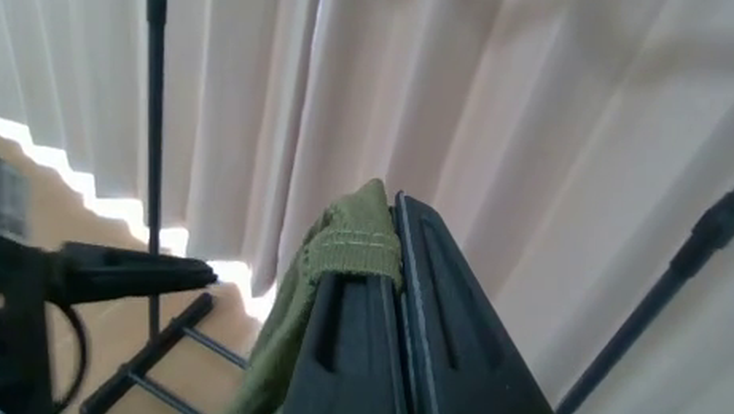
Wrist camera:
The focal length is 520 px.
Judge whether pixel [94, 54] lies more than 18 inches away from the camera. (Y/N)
Y.
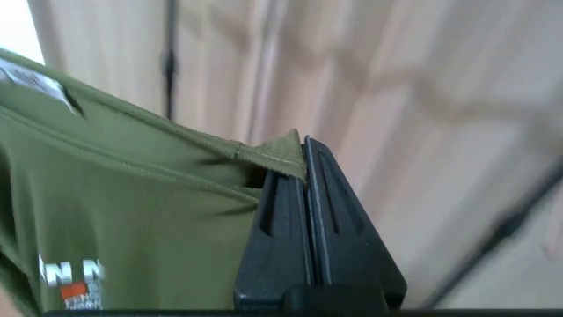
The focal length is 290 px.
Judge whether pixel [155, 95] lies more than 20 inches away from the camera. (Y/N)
Y.
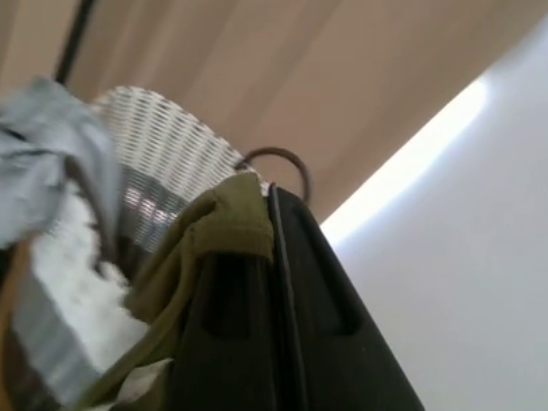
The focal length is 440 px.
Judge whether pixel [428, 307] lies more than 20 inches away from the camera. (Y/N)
Y.
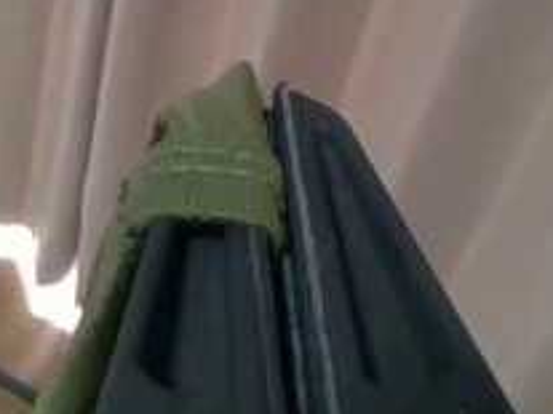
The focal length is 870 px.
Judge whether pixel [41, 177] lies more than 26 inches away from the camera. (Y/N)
Y.
